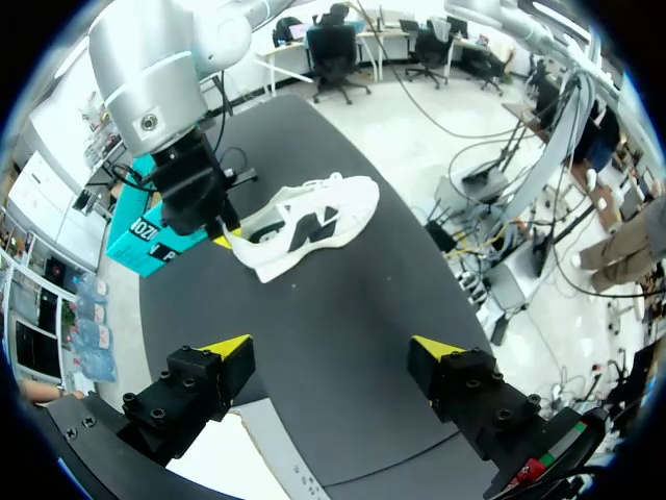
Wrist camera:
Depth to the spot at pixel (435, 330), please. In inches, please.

12.8 inches

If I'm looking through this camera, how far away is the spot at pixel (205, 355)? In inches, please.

2.7 inches

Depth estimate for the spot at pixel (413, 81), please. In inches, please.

86.7 inches

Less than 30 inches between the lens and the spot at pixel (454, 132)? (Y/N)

N

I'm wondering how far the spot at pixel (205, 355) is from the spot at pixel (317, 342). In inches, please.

11.6 inches

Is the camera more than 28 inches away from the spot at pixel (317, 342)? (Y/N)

N

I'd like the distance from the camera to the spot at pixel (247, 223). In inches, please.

13.7 inches

